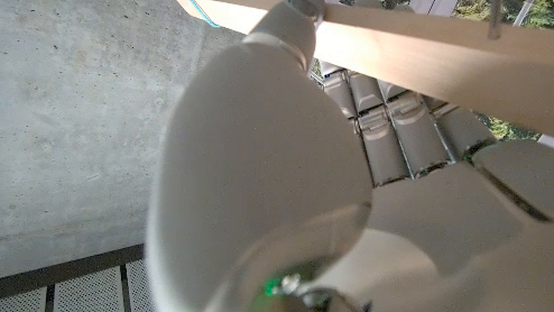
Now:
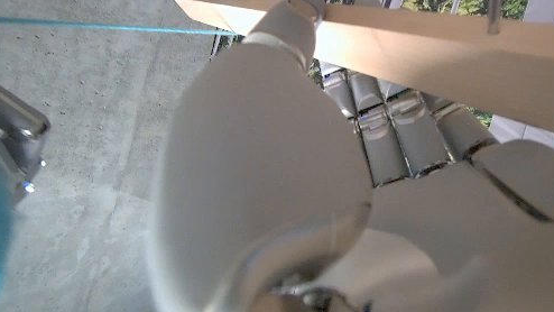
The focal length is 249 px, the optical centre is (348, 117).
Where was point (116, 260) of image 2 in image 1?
hidden
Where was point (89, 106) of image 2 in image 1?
[167, 10]
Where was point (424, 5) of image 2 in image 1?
out of view
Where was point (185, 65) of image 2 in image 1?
out of view
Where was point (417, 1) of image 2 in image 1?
out of view
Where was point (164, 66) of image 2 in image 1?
out of view
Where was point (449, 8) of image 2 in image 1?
out of view
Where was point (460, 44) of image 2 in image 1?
moved
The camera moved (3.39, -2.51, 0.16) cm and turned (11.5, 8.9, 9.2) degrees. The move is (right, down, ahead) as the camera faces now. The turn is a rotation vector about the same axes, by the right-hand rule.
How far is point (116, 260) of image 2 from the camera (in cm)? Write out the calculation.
In image 1: hidden, so can't triangulate
Depth ~ 95.4 cm
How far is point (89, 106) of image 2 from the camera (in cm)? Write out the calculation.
In image 1: (167, 10)
Lens distortion: small, but non-square pixels can throw off triangulation
Depth ~ 78.8 cm
